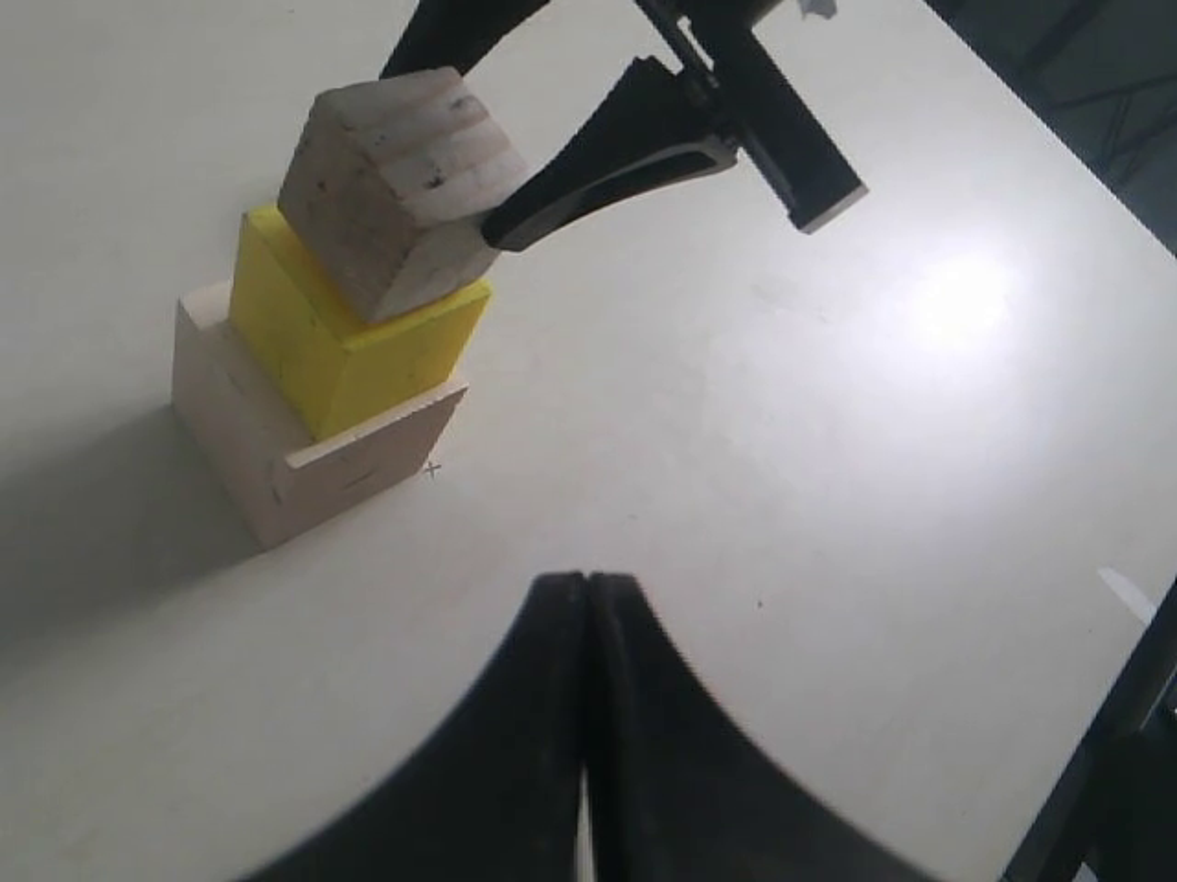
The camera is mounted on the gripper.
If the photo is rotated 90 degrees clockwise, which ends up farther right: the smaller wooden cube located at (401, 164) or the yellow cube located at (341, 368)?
the smaller wooden cube
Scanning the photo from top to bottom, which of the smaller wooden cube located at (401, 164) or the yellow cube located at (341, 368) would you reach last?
the yellow cube
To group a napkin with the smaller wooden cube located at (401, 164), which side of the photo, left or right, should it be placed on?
left
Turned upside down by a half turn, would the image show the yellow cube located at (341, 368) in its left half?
no
